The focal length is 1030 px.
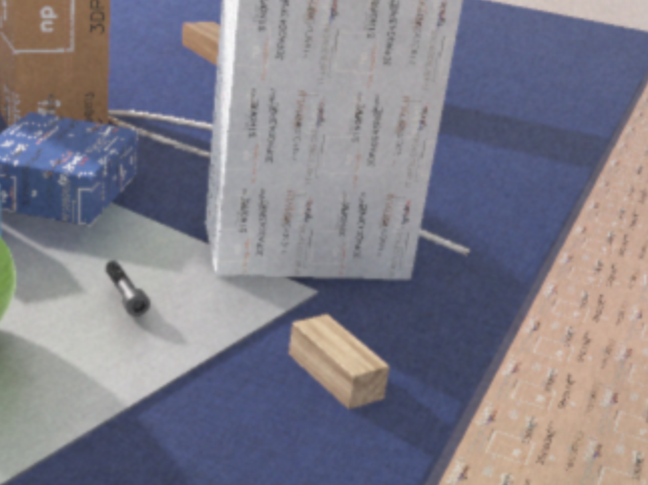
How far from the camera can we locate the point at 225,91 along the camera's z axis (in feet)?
1.664

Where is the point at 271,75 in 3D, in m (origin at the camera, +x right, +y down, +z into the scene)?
(-0.025, -0.078, 0.488)

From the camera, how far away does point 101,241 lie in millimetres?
550

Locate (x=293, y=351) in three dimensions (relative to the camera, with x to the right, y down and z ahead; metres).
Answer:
(-0.014, 0.050, 0.471)

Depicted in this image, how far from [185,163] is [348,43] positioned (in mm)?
211

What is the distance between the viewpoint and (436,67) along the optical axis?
1.646 ft

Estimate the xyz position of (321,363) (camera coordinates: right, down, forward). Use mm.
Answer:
(-1, 54, 453)

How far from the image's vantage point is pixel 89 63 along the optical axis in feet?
2.183

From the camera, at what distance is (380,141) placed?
514 mm

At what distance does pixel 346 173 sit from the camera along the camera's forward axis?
51.8 cm

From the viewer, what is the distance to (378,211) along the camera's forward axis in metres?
0.531

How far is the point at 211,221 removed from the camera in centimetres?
55.5

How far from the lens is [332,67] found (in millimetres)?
492
